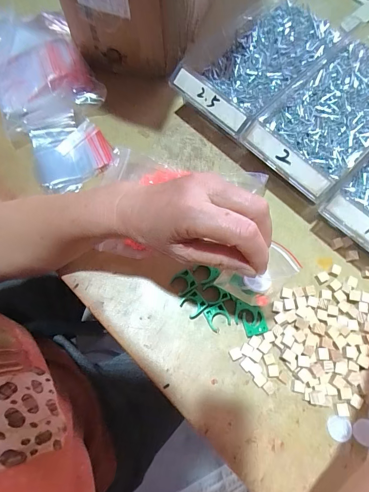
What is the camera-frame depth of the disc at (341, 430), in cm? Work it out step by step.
Edge pixels: (339, 415), (339, 443)
Actual span across the view ≈ 2.7 cm
Span in pixels = 443 - 415 = 28 px
Focal length ≈ 310 px
Depth = focal length * actual span / span in pixels = 310 * 2.7 / 28 = 29.9 cm
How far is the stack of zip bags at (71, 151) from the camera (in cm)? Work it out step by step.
Edge pixels: (35, 167), (112, 150)
Actual span across the view ≈ 10.5 cm
Span in pixels = sqrt((112 - 35)^2 + (167 - 150)^2) = 79 px
Depth = focal length * actual span / span in pixels = 310 * 10.5 / 79 = 41.2 cm
